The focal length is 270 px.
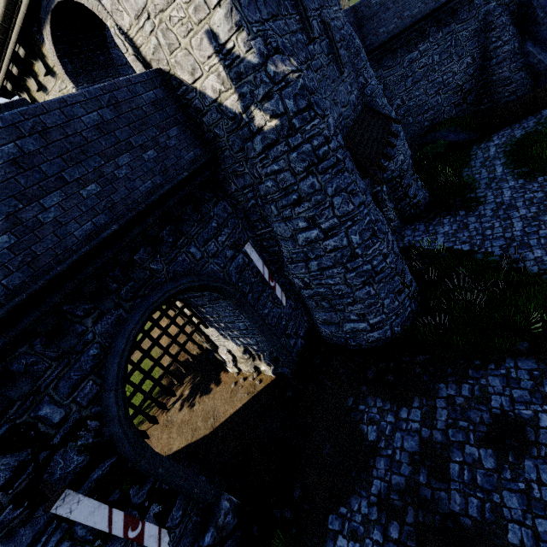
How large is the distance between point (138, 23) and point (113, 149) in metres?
3.69

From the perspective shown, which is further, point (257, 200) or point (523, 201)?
point (523, 201)

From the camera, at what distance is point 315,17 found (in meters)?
9.69

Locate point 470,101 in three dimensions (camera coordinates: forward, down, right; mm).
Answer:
(19906, -12535, 14339)

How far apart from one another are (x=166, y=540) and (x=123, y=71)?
54.6 feet

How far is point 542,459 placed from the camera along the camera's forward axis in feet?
20.0

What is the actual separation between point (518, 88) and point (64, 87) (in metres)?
25.9

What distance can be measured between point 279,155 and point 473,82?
20.7 metres

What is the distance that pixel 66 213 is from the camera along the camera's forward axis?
213 inches

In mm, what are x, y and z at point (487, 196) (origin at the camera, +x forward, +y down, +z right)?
(13539, -3829, 10599)

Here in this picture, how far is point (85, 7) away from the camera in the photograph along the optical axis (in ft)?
27.3

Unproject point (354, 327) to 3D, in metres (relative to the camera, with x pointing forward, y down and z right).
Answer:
(10.45, 2.07, 3.08)

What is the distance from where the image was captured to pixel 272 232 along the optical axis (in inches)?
402

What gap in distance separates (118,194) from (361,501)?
9.79 m

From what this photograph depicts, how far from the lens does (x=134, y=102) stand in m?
6.86

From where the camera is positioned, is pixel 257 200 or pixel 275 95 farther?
pixel 257 200

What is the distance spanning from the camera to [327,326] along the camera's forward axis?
446 inches

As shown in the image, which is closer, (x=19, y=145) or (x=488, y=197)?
(x=19, y=145)

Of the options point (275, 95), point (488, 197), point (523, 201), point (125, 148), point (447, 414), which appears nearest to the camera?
point (125, 148)

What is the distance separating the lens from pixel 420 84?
19172 millimetres

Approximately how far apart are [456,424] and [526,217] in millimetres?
9290

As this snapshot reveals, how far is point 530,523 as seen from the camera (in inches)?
218

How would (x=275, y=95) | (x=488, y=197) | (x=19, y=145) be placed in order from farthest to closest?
1. (x=488, y=197)
2. (x=275, y=95)
3. (x=19, y=145)
